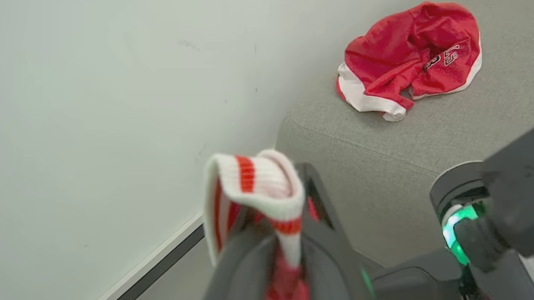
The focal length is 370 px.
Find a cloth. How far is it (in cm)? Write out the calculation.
Location: (416, 52)
Edge pixels: (339, 95), (477, 27)
Apparent size = sqrt((477 - 339)^2 + (95 - 27)^2) = 154 px
Physical size: about 23.5 cm
Distance = focal length * physical size / apparent size = 370 * 23.5 / 154 = 56.5 cm
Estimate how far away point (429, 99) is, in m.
0.550
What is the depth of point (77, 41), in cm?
57.4
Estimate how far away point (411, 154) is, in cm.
50.7
